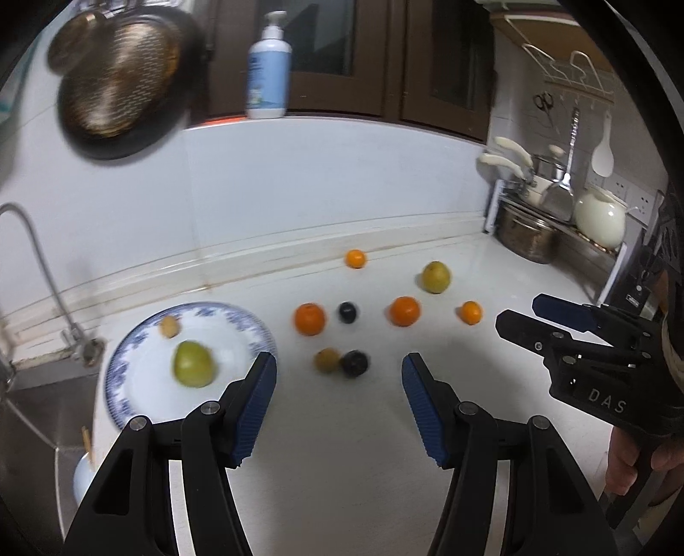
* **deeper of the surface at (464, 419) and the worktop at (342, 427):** The worktop at (342, 427).
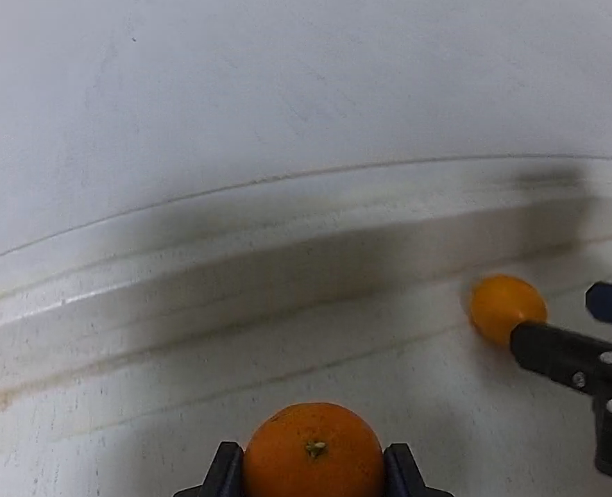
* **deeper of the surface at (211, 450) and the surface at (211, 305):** The surface at (211, 305).
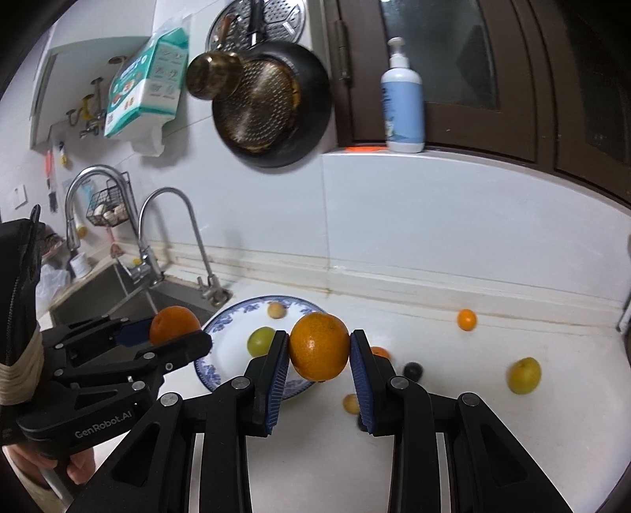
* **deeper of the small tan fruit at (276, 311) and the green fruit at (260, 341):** The small tan fruit.
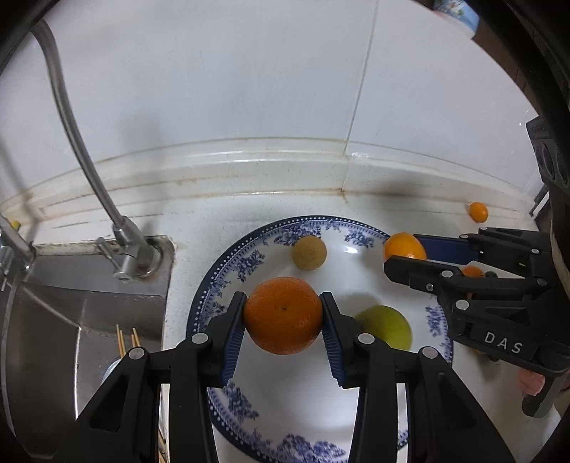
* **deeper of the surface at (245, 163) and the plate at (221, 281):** The surface at (245, 163).
